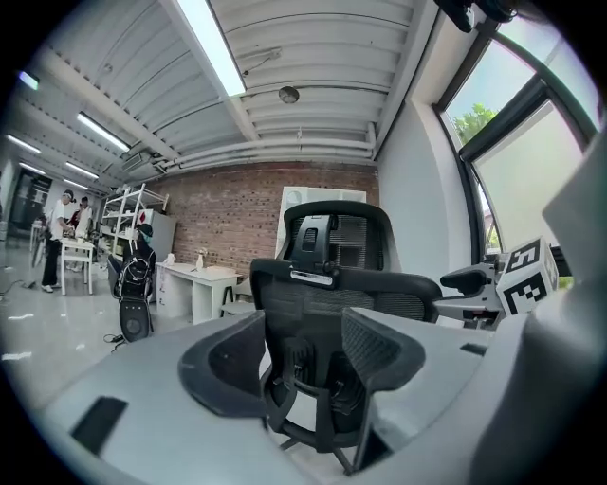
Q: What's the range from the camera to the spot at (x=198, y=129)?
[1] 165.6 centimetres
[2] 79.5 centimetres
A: [1]
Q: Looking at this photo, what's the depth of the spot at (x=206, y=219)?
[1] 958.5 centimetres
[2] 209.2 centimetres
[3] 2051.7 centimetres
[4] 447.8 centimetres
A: [2]
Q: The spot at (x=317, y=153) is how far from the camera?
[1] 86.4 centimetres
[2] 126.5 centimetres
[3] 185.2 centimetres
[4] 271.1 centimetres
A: [3]
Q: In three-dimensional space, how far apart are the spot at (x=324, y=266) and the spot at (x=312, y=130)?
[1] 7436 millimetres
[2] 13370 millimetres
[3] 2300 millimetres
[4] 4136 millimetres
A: [3]
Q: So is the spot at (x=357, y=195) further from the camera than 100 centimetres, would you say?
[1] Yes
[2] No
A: [1]
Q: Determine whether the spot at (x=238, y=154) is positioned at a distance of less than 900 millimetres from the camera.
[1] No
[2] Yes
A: [1]
